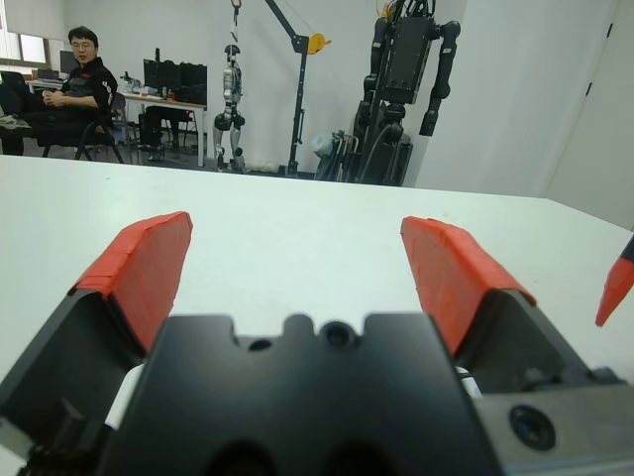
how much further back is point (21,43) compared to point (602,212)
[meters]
1.23

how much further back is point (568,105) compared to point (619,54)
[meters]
0.36

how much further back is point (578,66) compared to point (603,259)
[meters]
1.82

